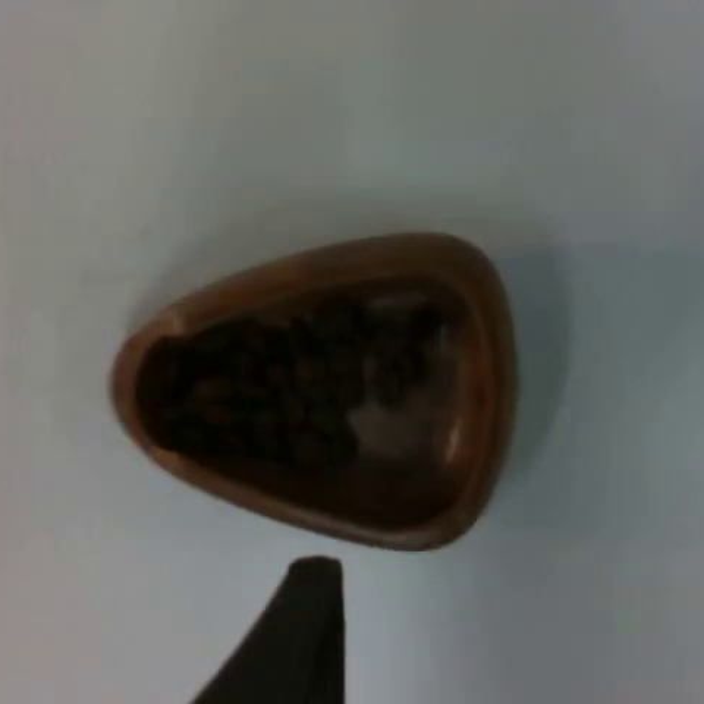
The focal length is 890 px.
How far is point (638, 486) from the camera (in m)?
0.234
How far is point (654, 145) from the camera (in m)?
0.222
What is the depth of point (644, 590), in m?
0.238
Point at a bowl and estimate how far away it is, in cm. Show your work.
Pixel: (417, 487)
Opposite edges: (112, 391), (515, 391)
Span in pixels = 515 − 112 = 403 px
Physical span ≈ 9.5 cm
Depth = focal length × physical span ÷ span in pixels = 890 × 9.5 ÷ 403 = 21.0 cm
